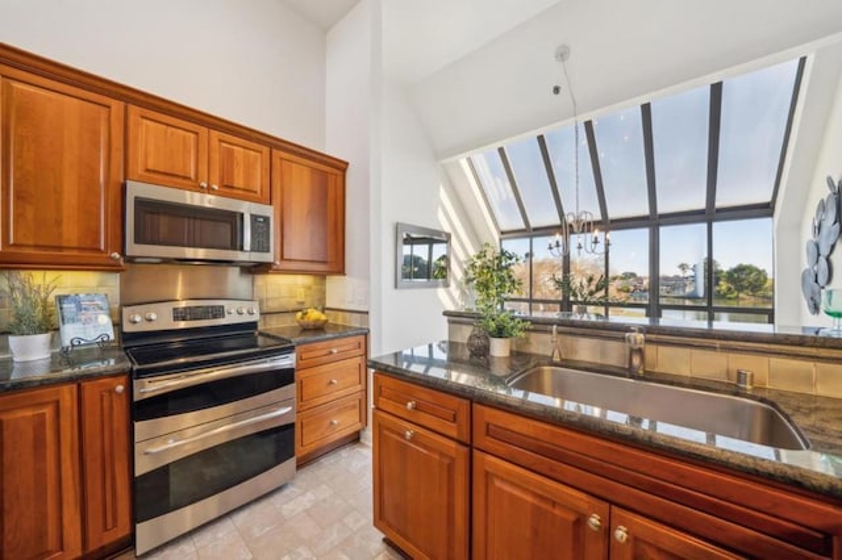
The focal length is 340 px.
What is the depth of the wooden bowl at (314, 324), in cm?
274.2
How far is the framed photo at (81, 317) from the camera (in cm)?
187.2
